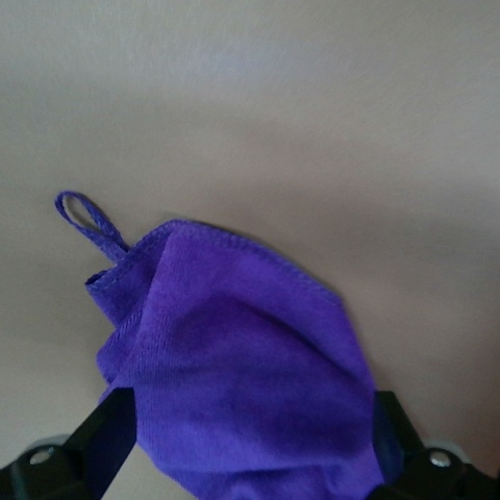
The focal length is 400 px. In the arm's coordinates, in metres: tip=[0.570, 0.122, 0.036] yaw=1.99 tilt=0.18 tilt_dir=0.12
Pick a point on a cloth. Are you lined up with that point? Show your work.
Cloth: at (240, 385)
Where the gripper would land: (262, 371)
Gap right in the picture ≈ -0.010 m
Gap up in the picture ≈ -0.006 m
Picture right, in the arm's axes = (cos(yaw), sin(yaw)) = (cos(1.99), sin(1.99)) = (-0.407, 0.913)
Picture up, in the arm's axes = (-sin(yaw), cos(yaw)) = (-0.913, -0.407)
Move = gap right · picture right + gap up · picture up = -0.010 · (-0.407, 0.913) + (-0.006) · (-0.913, -0.407) = (0.010, -0.007) m
New position = tip + move = (0.570, 0.122) + (0.010, -0.007) = (0.580, 0.115) m
Distance to move = √(0.010² + (-0.007)²) = 0.012 m
Lined up (within 0.02 m)? 0.012 < 0.02, so yes
